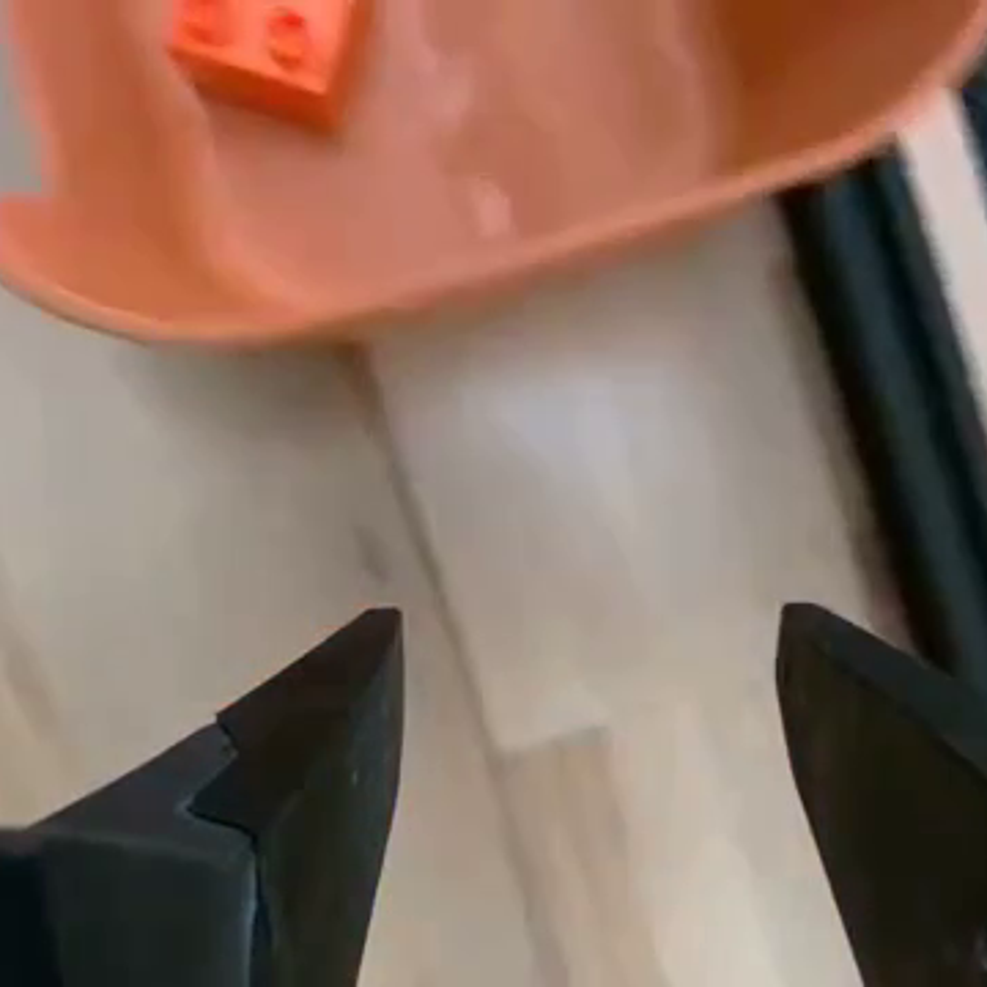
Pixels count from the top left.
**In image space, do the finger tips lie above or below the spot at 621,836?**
The finger tips appear above the spot at 621,836 in the photo.

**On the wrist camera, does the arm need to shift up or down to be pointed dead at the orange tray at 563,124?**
Up in the wrist-cam view.

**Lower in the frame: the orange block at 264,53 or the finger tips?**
In the frame, the finger tips appear lower than the orange block at 264,53.

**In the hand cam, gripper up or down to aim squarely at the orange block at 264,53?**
Up, as the camera sees it.

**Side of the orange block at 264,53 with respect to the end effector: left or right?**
Left for the orange block at 264,53.

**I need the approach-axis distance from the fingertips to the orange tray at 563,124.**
Still 111 millimeters.

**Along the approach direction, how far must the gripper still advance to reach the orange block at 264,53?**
I'd say 92 millimeters.

